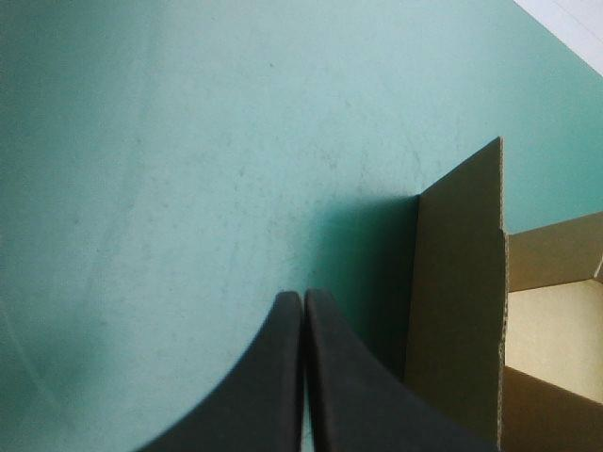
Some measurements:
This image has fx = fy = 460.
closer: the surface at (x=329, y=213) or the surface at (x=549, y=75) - the surface at (x=329, y=213)
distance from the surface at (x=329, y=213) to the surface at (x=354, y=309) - 2.6 in
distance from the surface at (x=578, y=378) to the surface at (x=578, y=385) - 0.3 in
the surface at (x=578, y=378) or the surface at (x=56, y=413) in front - the surface at (x=56, y=413)
